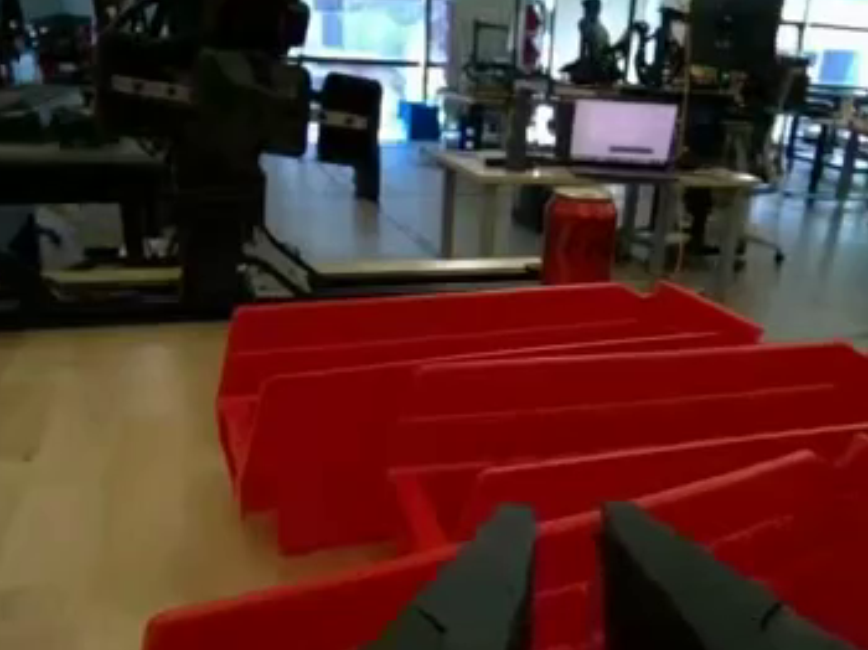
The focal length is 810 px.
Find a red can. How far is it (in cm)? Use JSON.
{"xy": [579, 229], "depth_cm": 70.5}
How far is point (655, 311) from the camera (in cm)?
51.0
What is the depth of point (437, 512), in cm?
37.9
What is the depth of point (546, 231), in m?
0.724
